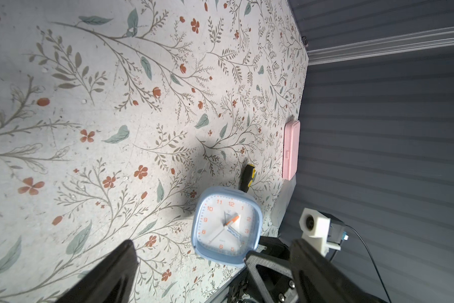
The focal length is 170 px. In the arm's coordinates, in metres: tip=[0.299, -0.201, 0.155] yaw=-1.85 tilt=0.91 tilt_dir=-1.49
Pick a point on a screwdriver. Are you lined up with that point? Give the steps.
Screwdriver: at (246, 178)
Where the gripper would land if lowered vertically: (111, 186)
Error right in the picture ≈ 0.273 m
Error up in the picture ≈ -0.059 m (as if seen from straight overhead; perspective puts the point's pixel above the landing spot)
Picture right, in the arm's axes = (cos(yaw), sin(yaw)) = (cos(-1.85), sin(-1.85)) = (-0.276, -0.961)
Picture up, in the arm's axes = (-sin(yaw), cos(yaw)) = (0.961, -0.276)
Move = error right * picture right + error up * picture up = 0.273 * (-0.276, -0.961) + (-0.059) * (0.961, -0.276) = (-0.132, -0.246) m
Goal = tip + move = (0.299, -0.201) + (-0.132, -0.246) = (0.167, -0.447) m
Distance to move = sqrt((-0.132)^2 + (-0.246)^2) = 0.279 m
Lined up (within 0.02 m)? 0.279 >= 0.02, so no
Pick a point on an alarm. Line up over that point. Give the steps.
Alarm: at (226, 230)
Where the gripper would land if lowered vertically: (111, 186)
Error right in the picture ≈ 0.106 m
Error up in the picture ≈ -0.071 m
Picture right, in the arm's axes = (cos(yaw), sin(yaw)) = (cos(-1.85), sin(-1.85)) = (-0.276, -0.961)
Picture up, in the arm's axes = (-sin(yaw), cos(yaw)) = (0.961, -0.276)
Move = error right * picture right + error up * picture up = 0.106 * (-0.276, -0.961) + (-0.071) * (0.961, -0.276) = (-0.097, -0.082) m
Goal = tip + move = (0.299, -0.201) + (-0.097, -0.082) = (0.202, -0.283) m
Distance to move = sqrt((-0.097)^2 + (-0.082)^2) = 0.127 m
Already lined up (within 0.02 m)? 0.127 >= 0.02, so no
